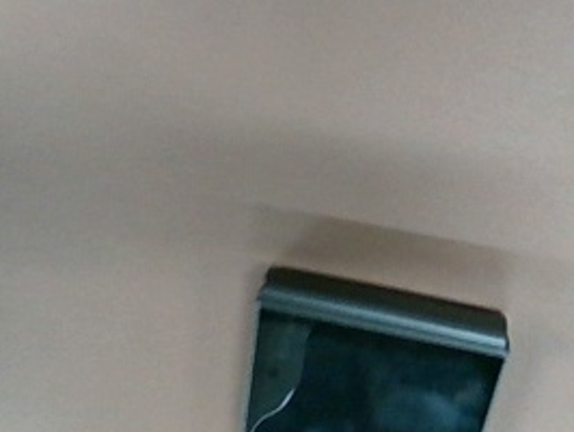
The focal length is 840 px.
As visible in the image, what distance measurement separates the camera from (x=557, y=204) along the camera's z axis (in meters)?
0.23

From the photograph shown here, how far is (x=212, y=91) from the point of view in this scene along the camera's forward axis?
0.754 ft

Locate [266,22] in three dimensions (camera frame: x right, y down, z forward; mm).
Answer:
(-5, -51, 217)

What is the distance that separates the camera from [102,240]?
261 millimetres

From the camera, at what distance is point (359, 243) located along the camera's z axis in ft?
0.80

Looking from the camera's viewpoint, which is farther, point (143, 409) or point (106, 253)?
point (143, 409)

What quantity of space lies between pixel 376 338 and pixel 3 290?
125 mm

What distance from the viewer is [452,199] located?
232 millimetres

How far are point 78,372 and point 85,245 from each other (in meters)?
0.05

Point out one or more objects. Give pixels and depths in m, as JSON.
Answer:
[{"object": "phone", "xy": [370, 417], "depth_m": 0.256}]

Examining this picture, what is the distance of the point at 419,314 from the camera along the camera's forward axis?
0.24m

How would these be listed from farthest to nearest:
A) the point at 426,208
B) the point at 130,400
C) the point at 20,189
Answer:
the point at 130,400 > the point at 20,189 > the point at 426,208

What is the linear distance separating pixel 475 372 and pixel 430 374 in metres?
0.01

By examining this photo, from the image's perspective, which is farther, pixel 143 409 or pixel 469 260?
pixel 143 409

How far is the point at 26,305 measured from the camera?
279mm

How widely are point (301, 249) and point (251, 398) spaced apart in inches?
1.96

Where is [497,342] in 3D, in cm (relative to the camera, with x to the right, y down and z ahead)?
(5.9, 3.5, 23.5)

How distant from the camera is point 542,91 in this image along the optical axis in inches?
8.36
